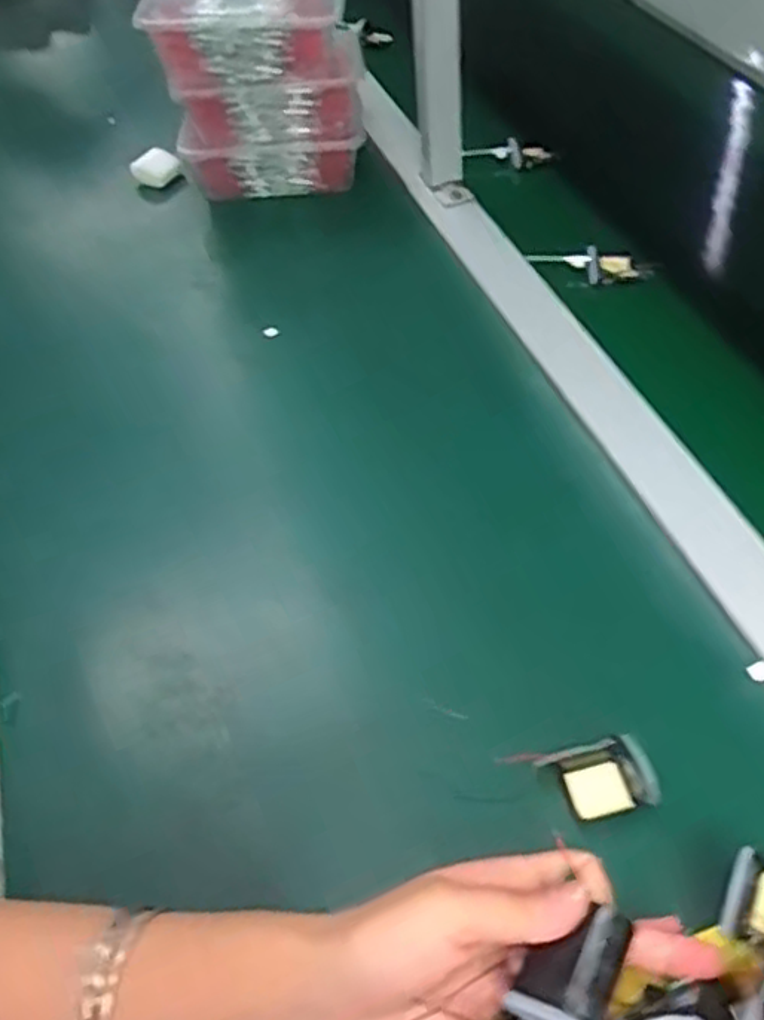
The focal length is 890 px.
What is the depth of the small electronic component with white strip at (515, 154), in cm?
89.6
